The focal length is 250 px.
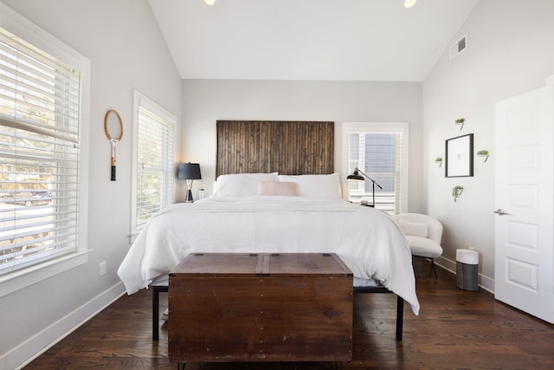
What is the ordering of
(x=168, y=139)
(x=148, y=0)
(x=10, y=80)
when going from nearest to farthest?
(x=10, y=80) → (x=148, y=0) → (x=168, y=139)

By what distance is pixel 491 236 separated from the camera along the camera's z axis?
278cm

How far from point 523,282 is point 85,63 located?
4.20 meters

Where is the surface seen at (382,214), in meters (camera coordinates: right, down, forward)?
(0.83, 0.23, 1.99)

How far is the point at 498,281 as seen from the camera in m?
2.48

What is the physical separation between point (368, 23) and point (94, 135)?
339cm

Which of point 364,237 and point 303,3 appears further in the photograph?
point 303,3

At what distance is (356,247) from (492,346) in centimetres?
115

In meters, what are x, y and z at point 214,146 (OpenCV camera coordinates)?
(-1.02, -0.62, 4.14)

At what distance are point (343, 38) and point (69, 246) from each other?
384 cm

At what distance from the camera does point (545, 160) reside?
2.11 m

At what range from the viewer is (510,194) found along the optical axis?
7.84 ft

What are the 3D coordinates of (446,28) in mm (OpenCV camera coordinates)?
(2206, -2042, 3309)

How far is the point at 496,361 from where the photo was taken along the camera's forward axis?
161 centimetres

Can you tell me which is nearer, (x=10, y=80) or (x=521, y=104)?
(x=10, y=80)

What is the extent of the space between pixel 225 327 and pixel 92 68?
7.60 feet

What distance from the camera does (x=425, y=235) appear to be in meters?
3.28

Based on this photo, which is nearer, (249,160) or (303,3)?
(303,3)

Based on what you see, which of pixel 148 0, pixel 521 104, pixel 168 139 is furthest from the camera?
pixel 168 139

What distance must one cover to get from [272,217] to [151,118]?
235cm

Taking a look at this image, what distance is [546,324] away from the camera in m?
2.06

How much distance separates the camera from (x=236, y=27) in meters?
3.35

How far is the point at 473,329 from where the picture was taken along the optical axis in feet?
6.43
